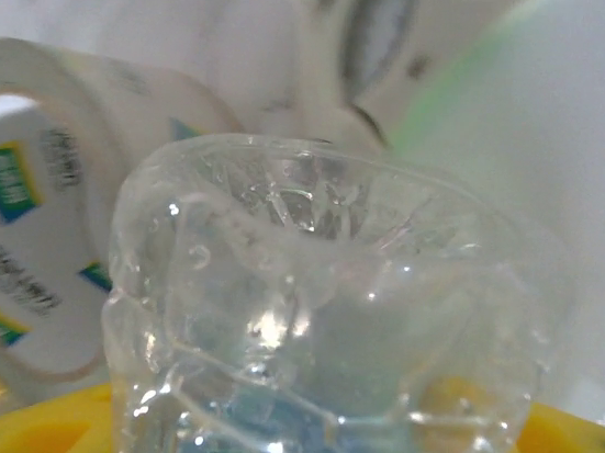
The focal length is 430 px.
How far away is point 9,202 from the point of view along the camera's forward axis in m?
0.14

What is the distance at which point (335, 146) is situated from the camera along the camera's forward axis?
0.365 ft

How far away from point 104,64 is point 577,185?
0.373ft

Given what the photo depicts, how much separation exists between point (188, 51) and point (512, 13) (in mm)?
91

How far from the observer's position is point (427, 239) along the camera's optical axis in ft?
0.36

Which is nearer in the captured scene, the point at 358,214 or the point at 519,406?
the point at 519,406

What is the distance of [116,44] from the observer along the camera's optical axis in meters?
0.15

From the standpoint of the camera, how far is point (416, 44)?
0.322 ft

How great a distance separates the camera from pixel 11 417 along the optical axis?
0.07m

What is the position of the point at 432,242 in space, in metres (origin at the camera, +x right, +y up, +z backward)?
(0.032, -0.004, -0.109)

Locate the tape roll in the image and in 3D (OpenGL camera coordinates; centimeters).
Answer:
[32, 238], at (-9.7, -0.4, -15.1)

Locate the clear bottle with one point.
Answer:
(317,326)

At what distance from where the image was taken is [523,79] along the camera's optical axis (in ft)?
0.32

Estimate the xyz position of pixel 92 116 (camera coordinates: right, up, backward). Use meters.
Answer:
(-0.045, 0.024, -0.091)

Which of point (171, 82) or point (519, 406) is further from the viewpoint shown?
point (171, 82)

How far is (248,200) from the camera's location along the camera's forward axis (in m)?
0.11

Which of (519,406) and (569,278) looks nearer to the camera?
(519,406)

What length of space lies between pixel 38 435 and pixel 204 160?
0.07 metres
